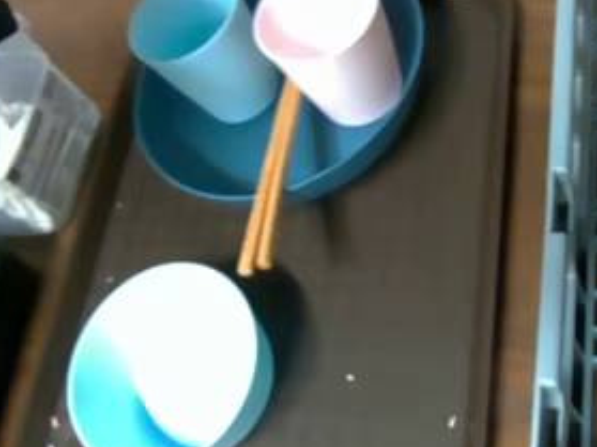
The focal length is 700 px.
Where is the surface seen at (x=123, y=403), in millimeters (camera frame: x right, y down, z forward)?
(-104, 110, 436)

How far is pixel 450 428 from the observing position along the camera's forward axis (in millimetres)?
359

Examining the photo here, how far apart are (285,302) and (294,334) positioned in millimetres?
23

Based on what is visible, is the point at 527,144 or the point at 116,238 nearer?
the point at 527,144

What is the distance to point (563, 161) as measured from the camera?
294 mm

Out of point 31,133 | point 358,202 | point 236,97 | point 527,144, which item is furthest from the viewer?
point 31,133

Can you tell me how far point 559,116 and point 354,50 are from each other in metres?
0.132

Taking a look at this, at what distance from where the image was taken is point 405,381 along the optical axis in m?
0.381

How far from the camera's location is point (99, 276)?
20.06 inches

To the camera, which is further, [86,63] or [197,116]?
[86,63]

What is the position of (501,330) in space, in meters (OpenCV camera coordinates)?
(0.113, 0.059, 0.371)

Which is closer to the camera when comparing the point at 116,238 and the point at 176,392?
the point at 176,392

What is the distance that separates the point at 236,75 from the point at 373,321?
18.0 centimetres

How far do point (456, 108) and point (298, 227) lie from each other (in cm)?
12.9

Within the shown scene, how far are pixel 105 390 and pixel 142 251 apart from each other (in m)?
0.108

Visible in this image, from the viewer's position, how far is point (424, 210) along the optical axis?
0.424 metres

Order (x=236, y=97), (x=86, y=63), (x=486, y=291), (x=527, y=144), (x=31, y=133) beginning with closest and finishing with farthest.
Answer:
(x=486, y=291), (x=527, y=144), (x=236, y=97), (x=31, y=133), (x=86, y=63)

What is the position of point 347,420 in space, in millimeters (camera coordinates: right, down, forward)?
(28, 111, 386)

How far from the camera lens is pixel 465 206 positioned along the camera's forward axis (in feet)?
1.357

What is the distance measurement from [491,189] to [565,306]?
144 mm

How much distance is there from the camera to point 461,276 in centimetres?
39.5

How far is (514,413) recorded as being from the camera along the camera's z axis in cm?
34.9

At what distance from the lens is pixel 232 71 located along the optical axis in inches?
18.06
